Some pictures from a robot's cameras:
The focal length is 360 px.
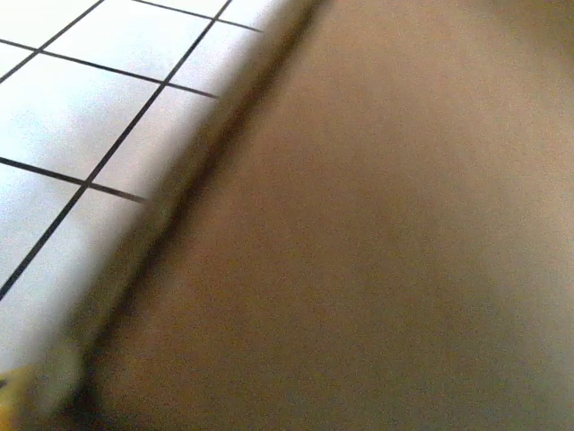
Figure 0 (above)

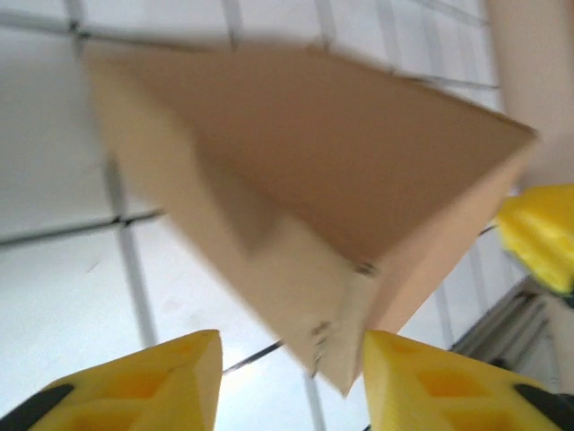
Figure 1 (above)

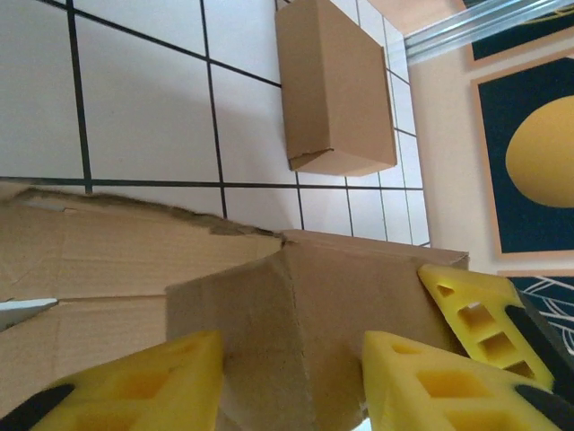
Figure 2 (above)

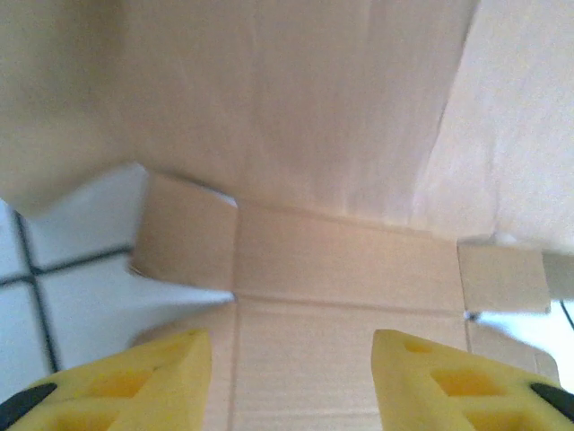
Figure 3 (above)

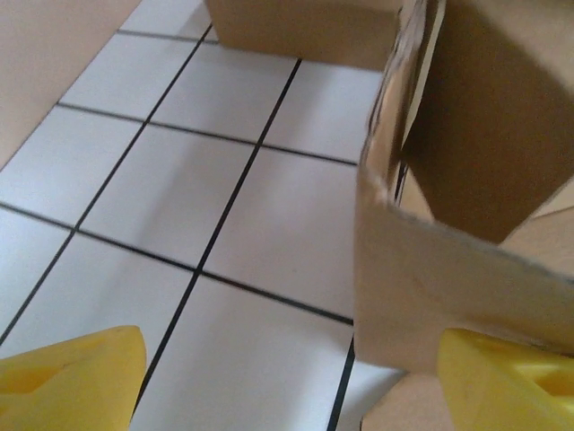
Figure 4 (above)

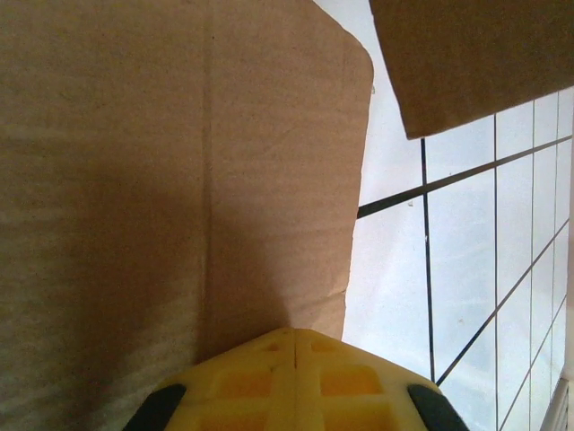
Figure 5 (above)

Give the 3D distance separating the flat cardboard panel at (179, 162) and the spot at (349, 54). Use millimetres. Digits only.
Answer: 70
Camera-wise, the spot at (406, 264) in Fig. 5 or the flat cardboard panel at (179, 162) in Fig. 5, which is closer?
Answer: flat cardboard panel at (179, 162) in Fig. 5
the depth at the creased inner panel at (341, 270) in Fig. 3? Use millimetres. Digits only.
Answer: 194
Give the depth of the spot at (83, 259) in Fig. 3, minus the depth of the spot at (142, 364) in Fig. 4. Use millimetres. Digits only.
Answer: 57
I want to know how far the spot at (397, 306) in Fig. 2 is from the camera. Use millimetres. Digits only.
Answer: 124
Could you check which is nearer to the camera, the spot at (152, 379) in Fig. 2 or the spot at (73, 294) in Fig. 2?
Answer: spot at (152, 379) in Fig. 2
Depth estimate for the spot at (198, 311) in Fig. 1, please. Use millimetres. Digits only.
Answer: 205
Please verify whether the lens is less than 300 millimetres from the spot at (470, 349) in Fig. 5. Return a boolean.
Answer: true
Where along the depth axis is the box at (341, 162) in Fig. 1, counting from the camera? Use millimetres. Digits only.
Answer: 117
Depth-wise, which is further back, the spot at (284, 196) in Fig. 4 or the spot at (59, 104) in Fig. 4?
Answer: spot at (59, 104) in Fig. 4
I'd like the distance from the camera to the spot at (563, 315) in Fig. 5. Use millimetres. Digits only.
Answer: 447
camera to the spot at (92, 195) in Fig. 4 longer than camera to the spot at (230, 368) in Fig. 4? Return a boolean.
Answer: true
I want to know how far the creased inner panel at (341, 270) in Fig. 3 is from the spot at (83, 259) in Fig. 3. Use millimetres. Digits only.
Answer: 125
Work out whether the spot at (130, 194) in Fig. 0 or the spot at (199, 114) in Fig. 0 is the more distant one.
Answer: spot at (199, 114) in Fig. 0
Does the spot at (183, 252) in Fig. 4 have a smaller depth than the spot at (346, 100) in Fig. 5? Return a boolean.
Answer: false
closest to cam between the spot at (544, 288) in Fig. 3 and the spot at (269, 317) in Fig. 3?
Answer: spot at (269, 317) in Fig. 3
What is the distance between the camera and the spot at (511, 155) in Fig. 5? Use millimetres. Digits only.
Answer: 247
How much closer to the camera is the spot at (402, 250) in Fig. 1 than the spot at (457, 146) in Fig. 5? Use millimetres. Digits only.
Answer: 88
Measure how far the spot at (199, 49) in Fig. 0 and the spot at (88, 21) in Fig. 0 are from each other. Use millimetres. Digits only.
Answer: 98
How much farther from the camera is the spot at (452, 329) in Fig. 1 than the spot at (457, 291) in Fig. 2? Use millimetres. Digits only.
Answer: 247
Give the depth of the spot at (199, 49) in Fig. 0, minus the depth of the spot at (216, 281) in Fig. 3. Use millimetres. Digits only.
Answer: 115
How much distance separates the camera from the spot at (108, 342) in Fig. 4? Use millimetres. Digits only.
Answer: 81
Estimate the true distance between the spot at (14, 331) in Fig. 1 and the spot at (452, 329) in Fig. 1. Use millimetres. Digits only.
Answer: 391
